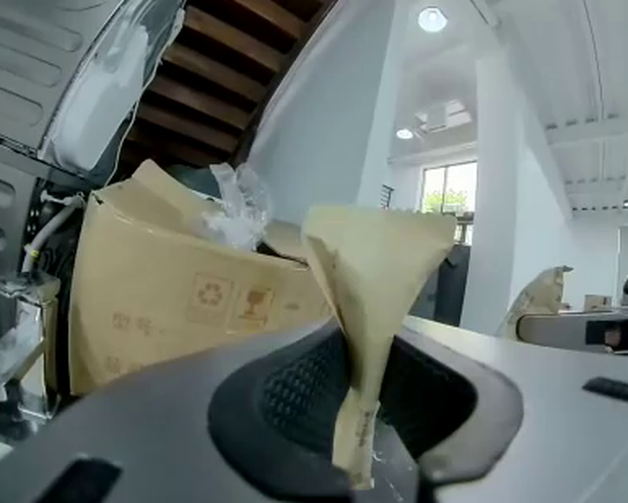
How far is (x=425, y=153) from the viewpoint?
3530 millimetres

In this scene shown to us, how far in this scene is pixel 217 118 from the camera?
1667 millimetres

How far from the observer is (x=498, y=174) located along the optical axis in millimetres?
1067

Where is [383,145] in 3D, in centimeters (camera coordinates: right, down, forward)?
(23.4, -36.0, 76.4)

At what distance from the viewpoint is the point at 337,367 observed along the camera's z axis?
101 mm

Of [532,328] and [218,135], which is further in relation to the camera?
[218,135]

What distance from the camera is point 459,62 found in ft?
7.12

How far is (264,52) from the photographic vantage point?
1302 mm

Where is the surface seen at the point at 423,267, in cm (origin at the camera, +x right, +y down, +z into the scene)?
(4.0, 0.7, 8.5)

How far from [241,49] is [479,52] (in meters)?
1.66

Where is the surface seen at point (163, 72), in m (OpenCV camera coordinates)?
(-1.137, -1.207, 1.359)

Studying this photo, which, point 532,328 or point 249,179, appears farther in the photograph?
point 249,179

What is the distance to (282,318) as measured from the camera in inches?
15.20

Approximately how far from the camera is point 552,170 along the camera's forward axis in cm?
228.4

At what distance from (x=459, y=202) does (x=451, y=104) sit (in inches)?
58.70

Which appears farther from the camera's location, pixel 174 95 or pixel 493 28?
pixel 174 95

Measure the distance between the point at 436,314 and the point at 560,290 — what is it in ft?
4.11

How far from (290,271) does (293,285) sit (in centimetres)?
2.5

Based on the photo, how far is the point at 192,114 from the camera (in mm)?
1694

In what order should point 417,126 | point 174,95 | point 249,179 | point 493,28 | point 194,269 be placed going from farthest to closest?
1. point 417,126
2. point 174,95
3. point 493,28
4. point 249,179
5. point 194,269

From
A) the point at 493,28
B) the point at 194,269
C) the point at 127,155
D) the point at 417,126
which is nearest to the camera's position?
the point at 194,269

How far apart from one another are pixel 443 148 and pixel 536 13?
2.51 meters

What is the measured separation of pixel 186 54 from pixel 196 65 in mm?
106
